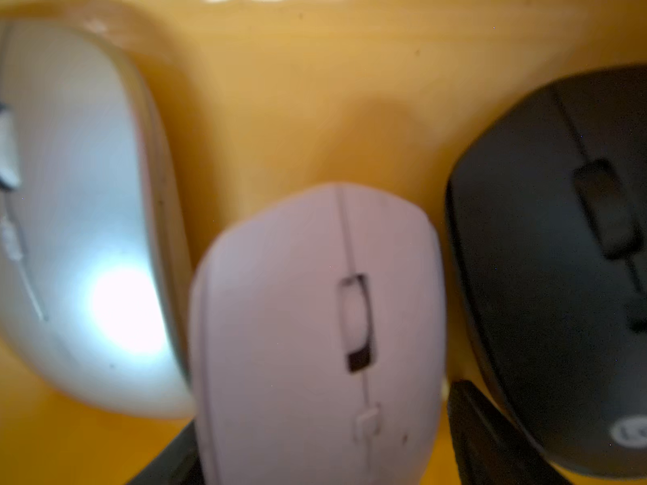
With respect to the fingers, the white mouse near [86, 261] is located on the left.
